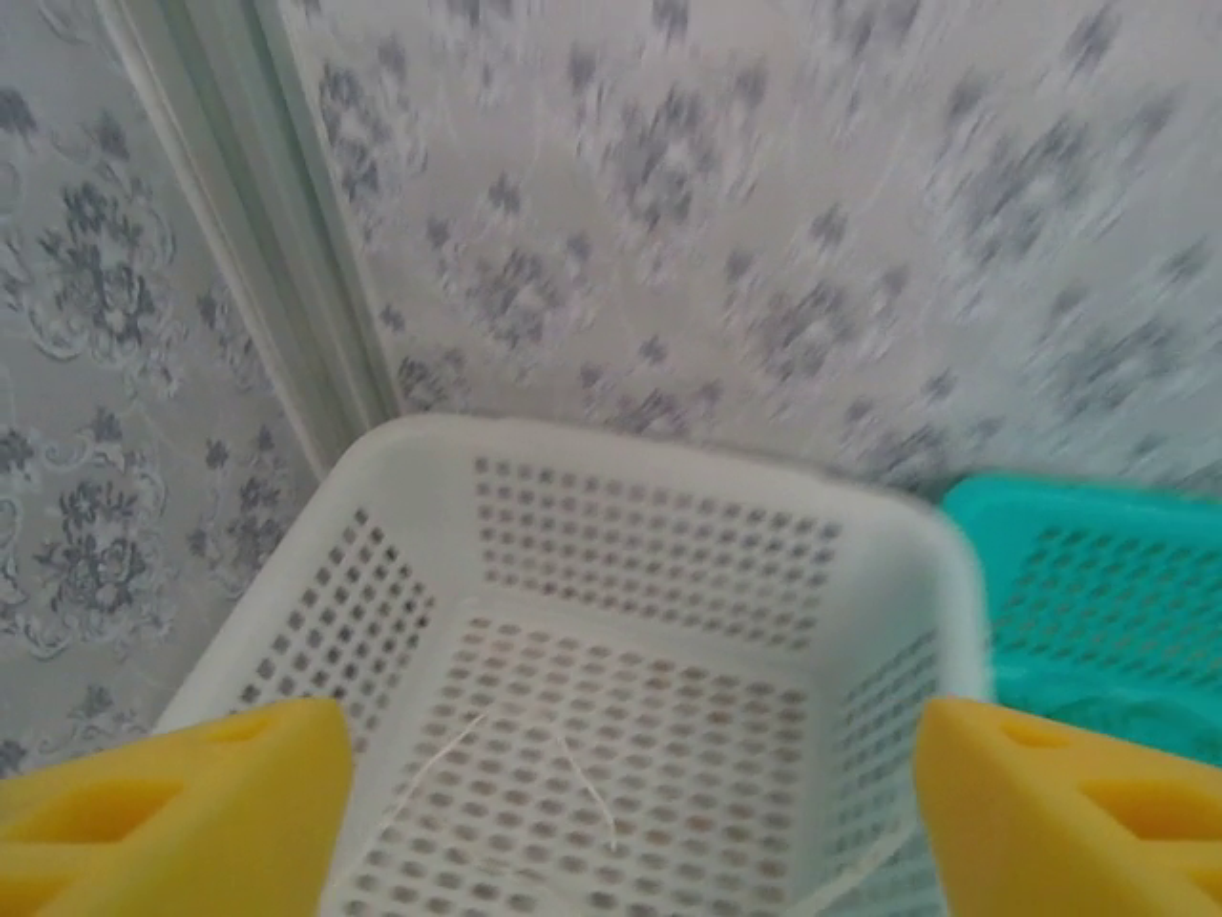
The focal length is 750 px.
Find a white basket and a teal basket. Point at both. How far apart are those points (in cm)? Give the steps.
White basket: at (732, 631), depth: about 36.3 cm
Teal basket: at (1100, 574), depth: about 32.7 cm
Gap in the image plane: about 16.1 cm
Depth gap = 36.3 - 32.7 = 3.6 cm
Total distance = sqrt(gap in the image plane^2 + depth gap^2) = sqrt(16.1^2 + 3.6^2) = 16.5 cm
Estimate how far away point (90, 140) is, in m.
0.208
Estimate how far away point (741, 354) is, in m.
0.305
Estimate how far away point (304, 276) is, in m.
0.287
